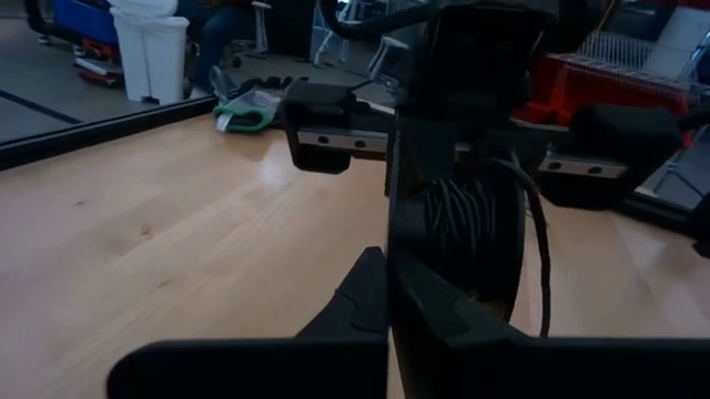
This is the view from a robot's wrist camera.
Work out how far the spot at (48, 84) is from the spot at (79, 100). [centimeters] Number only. 36.4
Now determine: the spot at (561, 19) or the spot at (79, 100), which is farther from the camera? spot at (79, 100)
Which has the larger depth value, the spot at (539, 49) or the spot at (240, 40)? spot at (240, 40)
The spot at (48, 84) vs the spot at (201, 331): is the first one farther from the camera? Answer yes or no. yes
